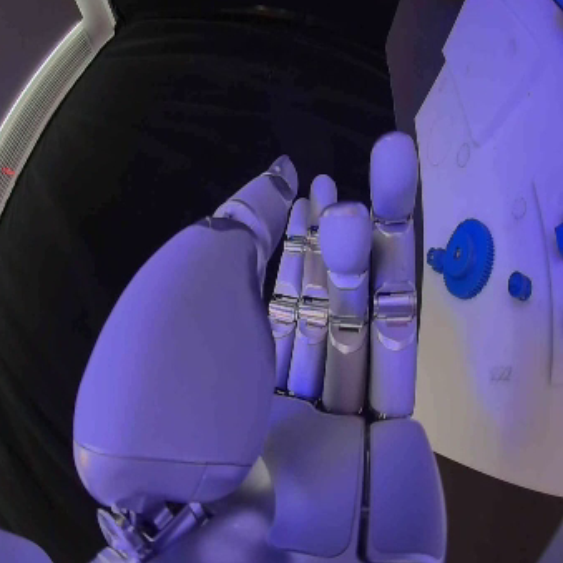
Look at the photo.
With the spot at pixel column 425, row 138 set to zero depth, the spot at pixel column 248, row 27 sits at 51.8cm.
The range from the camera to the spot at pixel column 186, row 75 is 73.6cm.
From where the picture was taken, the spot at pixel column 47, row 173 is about 60.7cm away.
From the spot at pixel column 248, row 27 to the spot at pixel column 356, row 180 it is 82.1cm.
